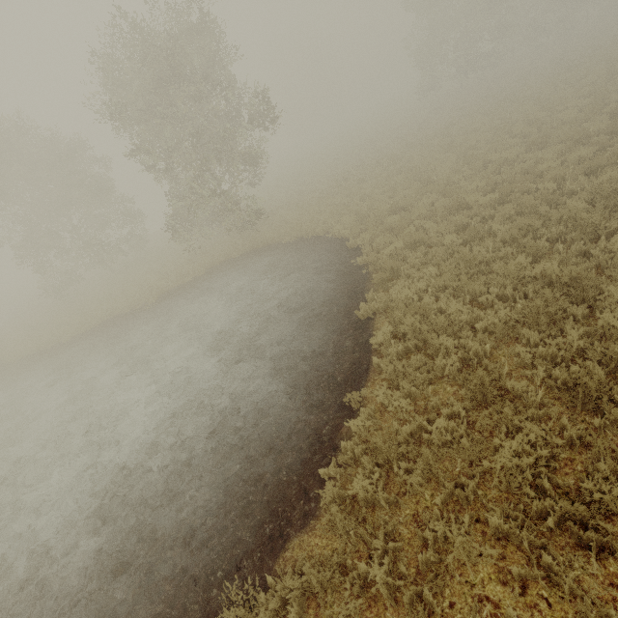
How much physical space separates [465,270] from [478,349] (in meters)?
2.91

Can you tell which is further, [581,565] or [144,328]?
[144,328]

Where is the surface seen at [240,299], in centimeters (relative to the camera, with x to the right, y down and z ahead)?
(-286, -39, 1298)

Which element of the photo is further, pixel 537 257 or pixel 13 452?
pixel 13 452

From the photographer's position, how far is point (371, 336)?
7.78 meters

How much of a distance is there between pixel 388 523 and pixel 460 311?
453cm

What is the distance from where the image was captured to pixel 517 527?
371 centimetres

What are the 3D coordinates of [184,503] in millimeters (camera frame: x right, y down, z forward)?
(-2428, 3808, 6047)

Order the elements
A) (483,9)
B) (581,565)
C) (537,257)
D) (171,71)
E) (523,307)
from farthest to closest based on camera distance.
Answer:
(483,9)
(171,71)
(537,257)
(523,307)
(581,565)

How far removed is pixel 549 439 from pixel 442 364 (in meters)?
2.03

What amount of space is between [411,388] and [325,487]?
2256 mm

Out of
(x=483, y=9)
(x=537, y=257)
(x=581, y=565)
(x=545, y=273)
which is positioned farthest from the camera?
(x=483, y=9)

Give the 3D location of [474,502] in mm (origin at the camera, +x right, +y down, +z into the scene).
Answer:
(2246, 2626, 4191)

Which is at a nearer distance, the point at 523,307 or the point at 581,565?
the point at 581,565

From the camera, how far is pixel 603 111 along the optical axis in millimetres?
12688

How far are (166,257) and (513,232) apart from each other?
73.1 feet

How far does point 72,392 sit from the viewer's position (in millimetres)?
12219

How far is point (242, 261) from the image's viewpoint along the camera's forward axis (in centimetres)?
1703

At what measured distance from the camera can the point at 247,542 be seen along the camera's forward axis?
496cm

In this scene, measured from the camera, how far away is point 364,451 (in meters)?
5.30

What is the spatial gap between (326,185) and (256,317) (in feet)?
47.5

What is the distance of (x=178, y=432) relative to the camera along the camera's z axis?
7.87 meters
